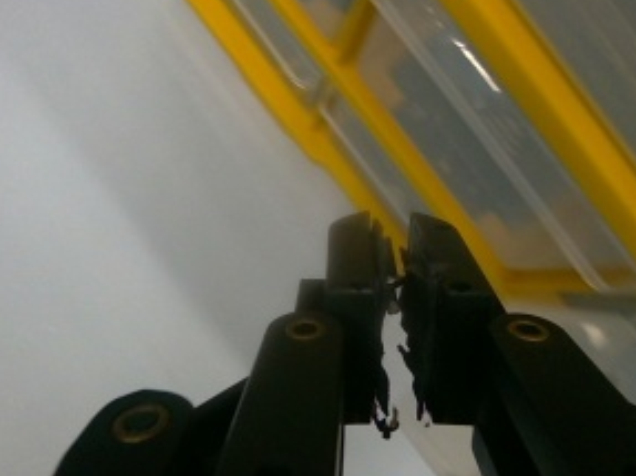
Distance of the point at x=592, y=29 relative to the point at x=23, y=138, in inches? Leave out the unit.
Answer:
12.5
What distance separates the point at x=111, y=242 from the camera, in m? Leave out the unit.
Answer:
0.307
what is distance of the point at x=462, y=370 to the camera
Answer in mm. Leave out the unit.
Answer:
79
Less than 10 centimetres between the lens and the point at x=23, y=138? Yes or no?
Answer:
no
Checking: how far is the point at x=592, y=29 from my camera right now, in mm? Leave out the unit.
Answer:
102
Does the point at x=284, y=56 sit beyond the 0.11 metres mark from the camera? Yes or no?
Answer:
yes
